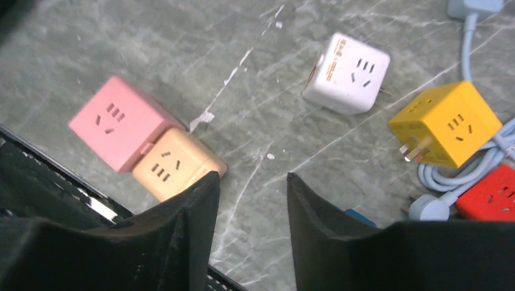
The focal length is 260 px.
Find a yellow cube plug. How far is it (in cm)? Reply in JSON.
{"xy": [447, 122], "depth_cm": 23.7}
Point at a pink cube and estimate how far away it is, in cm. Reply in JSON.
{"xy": [122, 120], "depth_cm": 21.3}
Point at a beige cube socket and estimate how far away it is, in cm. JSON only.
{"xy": [179, 160], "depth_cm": 22.1}
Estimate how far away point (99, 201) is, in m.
0.274
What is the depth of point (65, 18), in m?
0.269
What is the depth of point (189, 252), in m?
0.090
